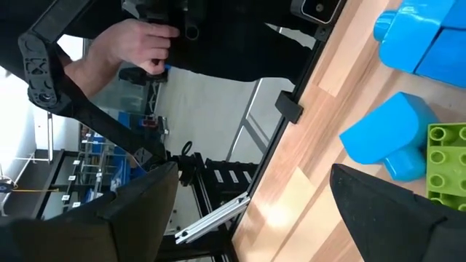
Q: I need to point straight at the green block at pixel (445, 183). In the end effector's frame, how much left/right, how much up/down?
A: Go 131 millimetres right and 31 millimetres down.
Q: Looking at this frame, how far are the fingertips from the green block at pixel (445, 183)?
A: Something like 140 millimetres.
